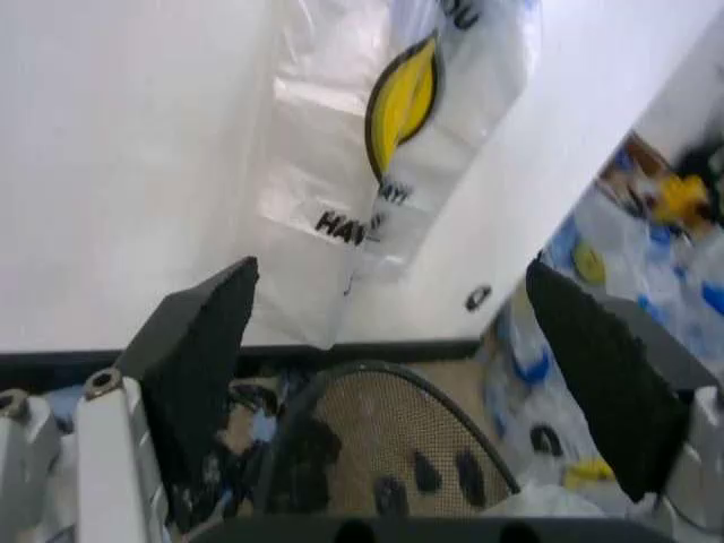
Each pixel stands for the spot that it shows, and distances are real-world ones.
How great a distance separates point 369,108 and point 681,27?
1.789 ft

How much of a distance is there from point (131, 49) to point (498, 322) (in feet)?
2.573

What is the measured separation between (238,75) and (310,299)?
0.162 meters

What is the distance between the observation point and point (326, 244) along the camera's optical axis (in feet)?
1.086

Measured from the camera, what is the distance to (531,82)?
1.537 feet

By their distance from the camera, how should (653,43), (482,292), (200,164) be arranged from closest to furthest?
(200,164) < (653,43) < (482,292)

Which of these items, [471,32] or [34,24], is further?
[471,32]

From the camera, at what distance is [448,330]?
0.772 metres

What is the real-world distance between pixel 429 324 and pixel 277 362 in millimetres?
304

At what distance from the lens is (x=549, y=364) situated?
755mm

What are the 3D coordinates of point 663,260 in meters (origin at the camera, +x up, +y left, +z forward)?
(0.026, -0.680, 0.821)

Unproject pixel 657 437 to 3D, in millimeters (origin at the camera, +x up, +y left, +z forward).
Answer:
(-26, -63, 78)

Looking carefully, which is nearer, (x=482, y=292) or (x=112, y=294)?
(x=112, y=294)

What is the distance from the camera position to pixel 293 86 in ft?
0.989

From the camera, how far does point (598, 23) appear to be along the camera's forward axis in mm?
460

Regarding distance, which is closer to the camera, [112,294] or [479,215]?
[112,294]

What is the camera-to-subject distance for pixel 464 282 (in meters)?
0.685

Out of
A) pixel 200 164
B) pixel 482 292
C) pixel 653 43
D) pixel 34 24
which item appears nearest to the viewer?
pixel 34 24

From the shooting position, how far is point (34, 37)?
0.250 meters

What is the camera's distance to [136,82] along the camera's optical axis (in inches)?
11.39

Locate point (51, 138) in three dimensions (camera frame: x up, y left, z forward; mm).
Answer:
(82, 246, 287)

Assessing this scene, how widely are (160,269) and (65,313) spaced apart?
3.88 inches
